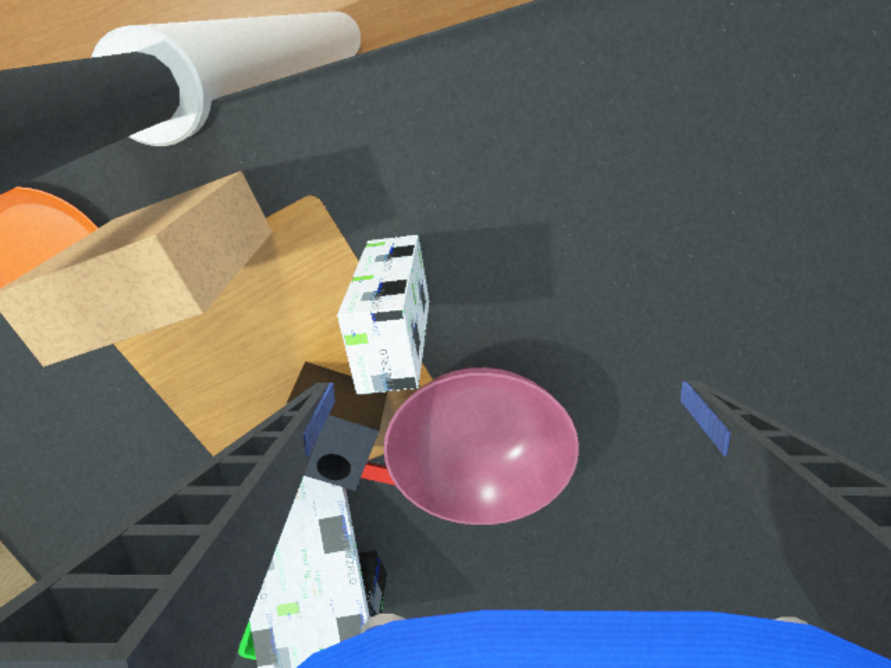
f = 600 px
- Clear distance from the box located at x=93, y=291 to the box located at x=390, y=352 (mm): 88
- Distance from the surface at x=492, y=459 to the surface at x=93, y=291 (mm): 425
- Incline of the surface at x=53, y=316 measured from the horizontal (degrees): 0
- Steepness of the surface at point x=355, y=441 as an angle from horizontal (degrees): 0
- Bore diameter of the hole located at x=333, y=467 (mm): 34
